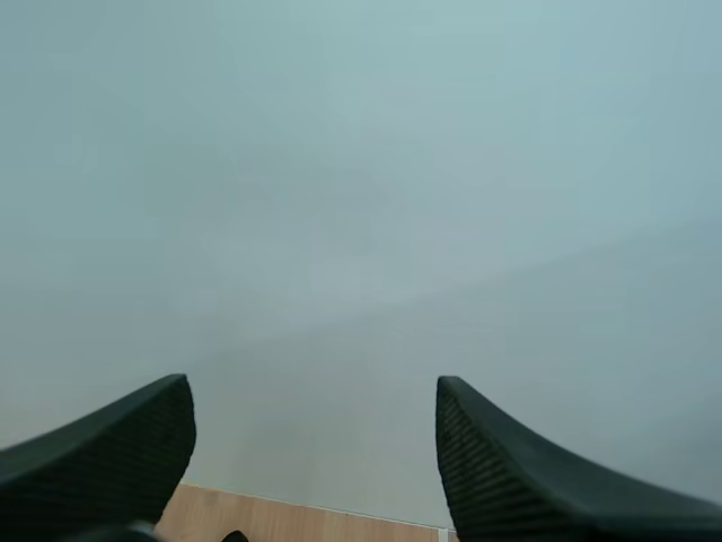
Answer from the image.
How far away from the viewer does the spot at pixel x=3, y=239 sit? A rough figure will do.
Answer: 30 cm or so.
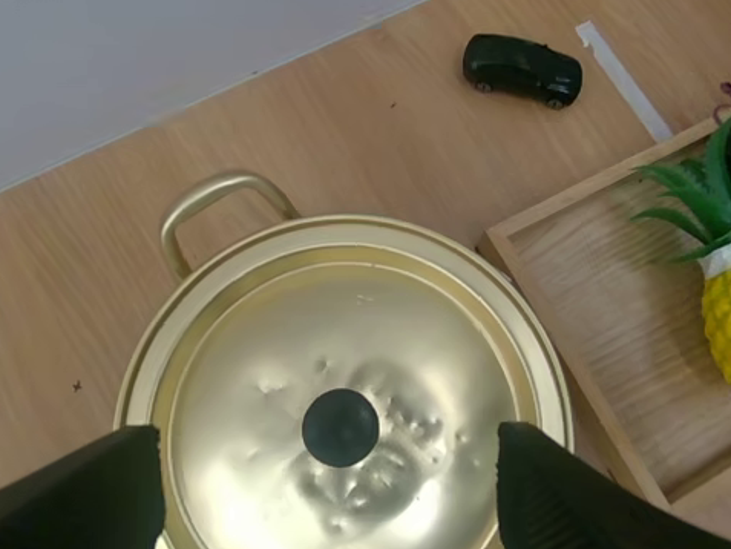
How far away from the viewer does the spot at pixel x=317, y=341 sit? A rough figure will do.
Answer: 23 cm or so.
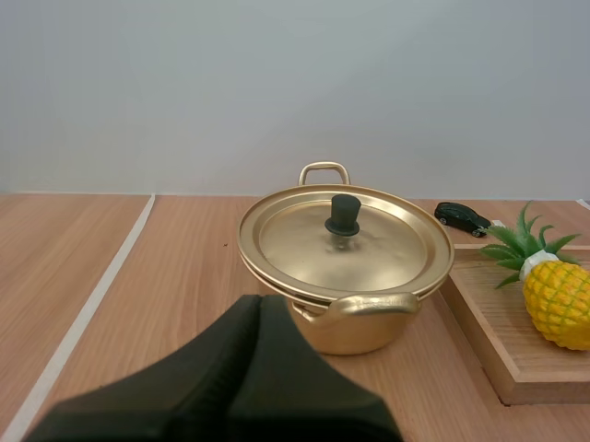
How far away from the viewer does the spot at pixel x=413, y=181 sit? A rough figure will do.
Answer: 50 cm or so.
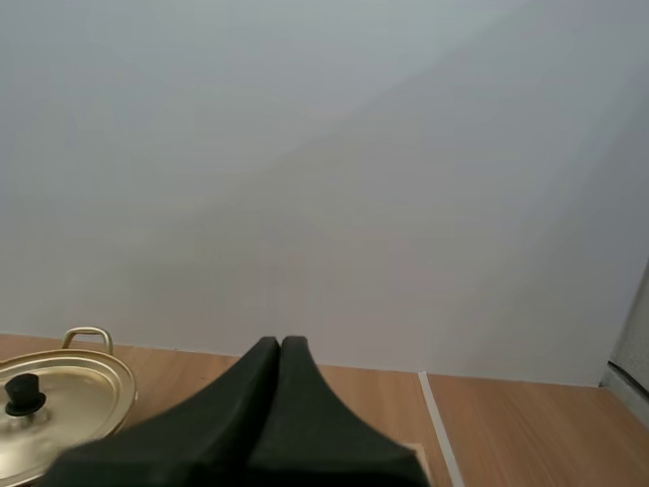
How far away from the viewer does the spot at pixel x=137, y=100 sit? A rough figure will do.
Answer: 44 cm or so.
